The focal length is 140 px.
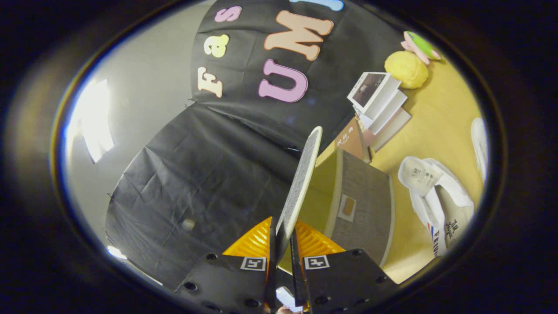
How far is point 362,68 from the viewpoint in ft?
1.71

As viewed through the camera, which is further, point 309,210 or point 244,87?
point 244,87

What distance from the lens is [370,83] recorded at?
0.34m

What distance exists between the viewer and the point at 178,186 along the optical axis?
0.79 metres

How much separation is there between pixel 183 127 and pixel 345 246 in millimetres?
1487

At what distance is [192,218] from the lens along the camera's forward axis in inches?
27.78

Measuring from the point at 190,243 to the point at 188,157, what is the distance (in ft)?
2.37

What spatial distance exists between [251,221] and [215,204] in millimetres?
263

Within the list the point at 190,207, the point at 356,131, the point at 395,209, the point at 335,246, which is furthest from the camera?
the point at 190,207

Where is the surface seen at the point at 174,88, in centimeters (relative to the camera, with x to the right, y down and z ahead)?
(-136.5, -107.1, 116.5)

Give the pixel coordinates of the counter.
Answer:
[440, 126]

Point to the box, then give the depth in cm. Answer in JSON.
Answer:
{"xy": [362, 209], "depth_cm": 17.9}

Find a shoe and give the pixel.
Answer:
(436,200)

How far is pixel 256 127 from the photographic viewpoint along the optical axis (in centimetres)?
120.2

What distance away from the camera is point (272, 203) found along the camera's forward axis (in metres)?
0.90

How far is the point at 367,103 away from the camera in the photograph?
1.041 ft

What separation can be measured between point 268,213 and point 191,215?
20.10 inches

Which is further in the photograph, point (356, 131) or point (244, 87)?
point (244, 87)

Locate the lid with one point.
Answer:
[301,182]

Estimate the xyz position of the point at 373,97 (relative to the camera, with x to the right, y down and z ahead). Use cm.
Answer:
(24.9, -20.5, 29.2)

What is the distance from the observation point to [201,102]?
49.19 inches
